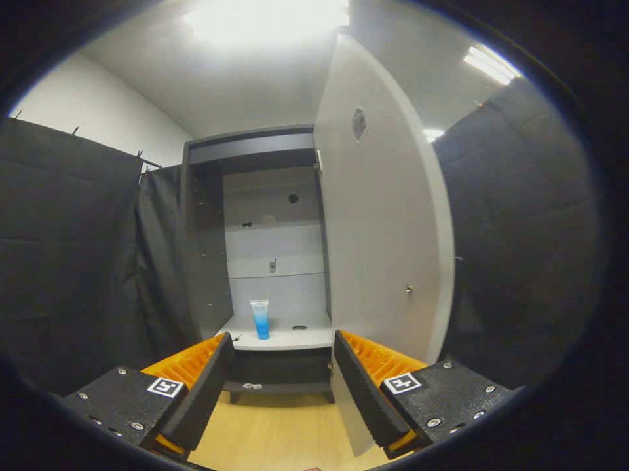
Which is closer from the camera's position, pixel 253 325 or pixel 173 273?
pixel 253 325

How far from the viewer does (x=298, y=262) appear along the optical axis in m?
0.744

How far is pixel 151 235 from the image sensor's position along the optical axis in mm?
900

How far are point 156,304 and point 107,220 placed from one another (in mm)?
586

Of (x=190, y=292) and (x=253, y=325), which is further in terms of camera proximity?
(x=253, y=325)

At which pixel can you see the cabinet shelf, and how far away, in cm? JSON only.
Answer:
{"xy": [290, 339], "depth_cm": 50.4}

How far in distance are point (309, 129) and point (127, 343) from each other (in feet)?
4.301

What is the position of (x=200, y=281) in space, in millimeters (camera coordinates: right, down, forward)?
(-288, 134, 478)

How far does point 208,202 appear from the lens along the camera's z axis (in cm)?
59.1

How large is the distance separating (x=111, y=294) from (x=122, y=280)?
118mm

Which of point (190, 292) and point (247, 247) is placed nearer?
point (190, 292)

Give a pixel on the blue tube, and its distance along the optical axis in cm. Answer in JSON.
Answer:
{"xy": [259, 319], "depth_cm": 50.4}

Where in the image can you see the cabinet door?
(379, 248)

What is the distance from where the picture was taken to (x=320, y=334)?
52.8 cm

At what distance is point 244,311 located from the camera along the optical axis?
706mm

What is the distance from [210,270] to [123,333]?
759 millimetres

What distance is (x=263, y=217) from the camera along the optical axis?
2.451 ft

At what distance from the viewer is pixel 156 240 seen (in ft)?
2.960

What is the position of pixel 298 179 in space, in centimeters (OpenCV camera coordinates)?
(-5.6, -24.0, 77.4)

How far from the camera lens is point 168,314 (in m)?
0.846
